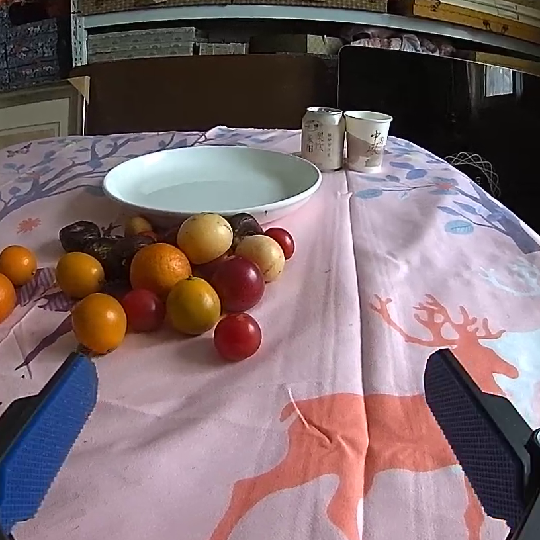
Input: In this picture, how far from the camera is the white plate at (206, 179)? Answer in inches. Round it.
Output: It's roughly 21 in from the lens.
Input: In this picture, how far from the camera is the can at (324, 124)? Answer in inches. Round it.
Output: It's roughly 22 in from the lens.
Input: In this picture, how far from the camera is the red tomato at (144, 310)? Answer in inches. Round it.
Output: It's roughly 10 in from the lens.
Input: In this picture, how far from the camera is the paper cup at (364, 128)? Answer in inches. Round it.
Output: It's roughly 22 in from the lens.
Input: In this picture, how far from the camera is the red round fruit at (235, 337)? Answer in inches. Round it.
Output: It's roughly 10 in from the lens.
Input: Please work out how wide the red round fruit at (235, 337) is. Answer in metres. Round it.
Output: Close to 0.03 m.
